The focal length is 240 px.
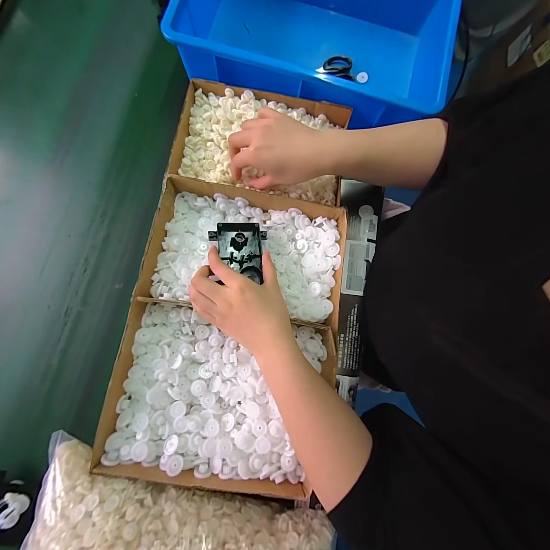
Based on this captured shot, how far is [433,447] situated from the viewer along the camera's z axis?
273 millimetres

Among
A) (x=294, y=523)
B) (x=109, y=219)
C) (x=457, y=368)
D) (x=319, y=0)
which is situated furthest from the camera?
(x=319, y=0)

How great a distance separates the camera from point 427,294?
398mm

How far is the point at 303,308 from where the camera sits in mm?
328

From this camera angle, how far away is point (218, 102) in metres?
0.38

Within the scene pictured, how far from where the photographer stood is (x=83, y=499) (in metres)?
0.25

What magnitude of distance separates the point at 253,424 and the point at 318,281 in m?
0.21

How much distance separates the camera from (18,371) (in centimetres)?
33.4

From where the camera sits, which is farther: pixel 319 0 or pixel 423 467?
pixel 319 0

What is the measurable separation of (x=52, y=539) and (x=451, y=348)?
1.689 ft

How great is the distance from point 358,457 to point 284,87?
0.49 meters

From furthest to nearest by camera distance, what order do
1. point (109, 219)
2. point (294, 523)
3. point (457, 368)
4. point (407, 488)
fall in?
point (109, 219) > point (457, 368) > point (294, 523) > point (407, 488)

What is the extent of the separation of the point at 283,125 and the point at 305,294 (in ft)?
0.73

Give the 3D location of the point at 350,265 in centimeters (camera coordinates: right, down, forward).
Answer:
(12.1, -1.6, 38.6)

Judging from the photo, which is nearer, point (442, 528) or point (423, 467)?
point (442, 528)

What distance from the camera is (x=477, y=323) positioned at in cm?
35.7

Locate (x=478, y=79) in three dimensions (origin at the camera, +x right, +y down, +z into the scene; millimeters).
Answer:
(830, -801, 982)

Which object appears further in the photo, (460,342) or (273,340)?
(460,342)

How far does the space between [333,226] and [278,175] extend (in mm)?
113

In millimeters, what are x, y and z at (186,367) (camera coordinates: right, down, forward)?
(-121, 126, 330)

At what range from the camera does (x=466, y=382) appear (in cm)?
32.9

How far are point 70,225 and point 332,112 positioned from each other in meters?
0.45

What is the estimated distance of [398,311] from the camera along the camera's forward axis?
40.8cm
